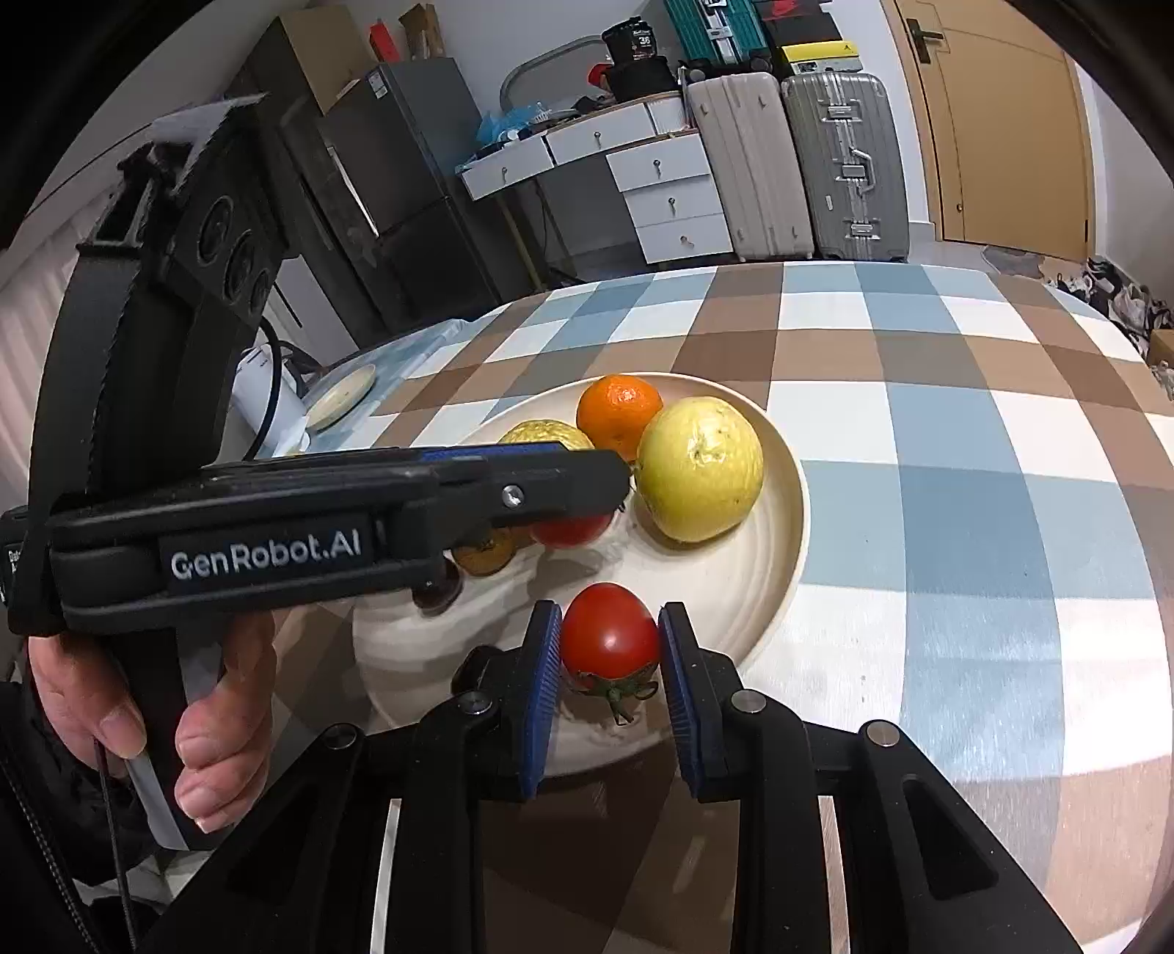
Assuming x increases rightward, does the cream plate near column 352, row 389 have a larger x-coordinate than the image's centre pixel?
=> no
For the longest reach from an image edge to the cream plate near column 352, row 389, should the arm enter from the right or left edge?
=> right
